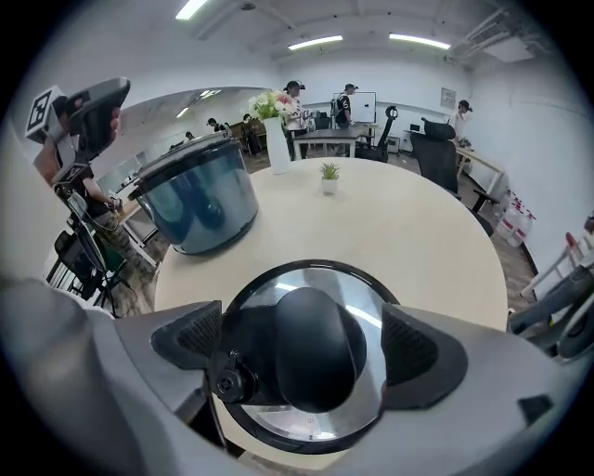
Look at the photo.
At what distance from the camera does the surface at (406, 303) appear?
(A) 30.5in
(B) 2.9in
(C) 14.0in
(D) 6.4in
D
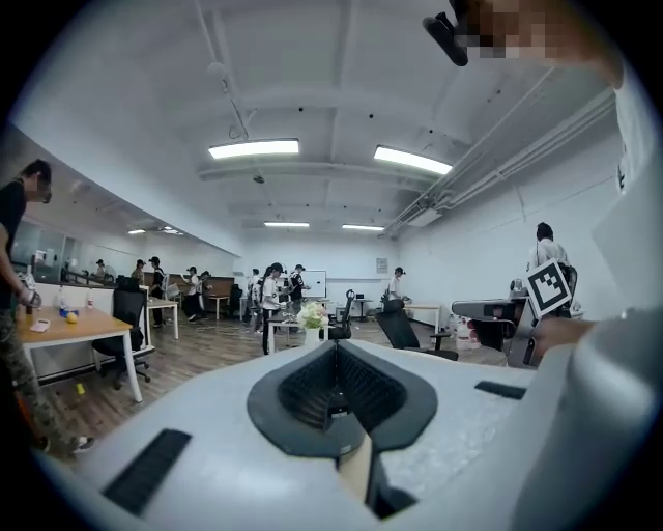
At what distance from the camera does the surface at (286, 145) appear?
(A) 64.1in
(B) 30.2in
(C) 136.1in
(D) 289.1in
A
